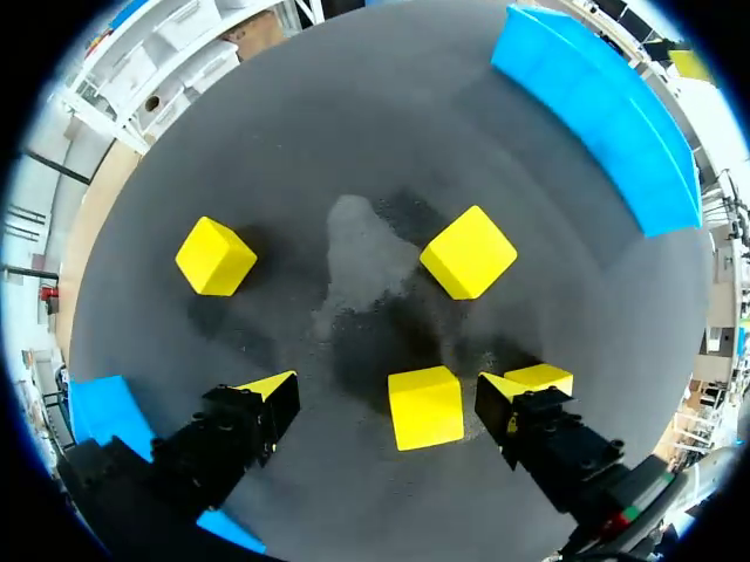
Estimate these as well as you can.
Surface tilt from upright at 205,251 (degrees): 85°
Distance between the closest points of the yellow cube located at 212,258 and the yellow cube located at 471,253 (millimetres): 84 mm
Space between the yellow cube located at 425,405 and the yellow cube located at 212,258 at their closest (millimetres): 89 mm
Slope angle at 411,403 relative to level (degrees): 6°
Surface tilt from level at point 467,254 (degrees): 2°
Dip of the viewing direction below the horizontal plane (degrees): 84°
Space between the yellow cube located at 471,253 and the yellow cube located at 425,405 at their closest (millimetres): 32 mm
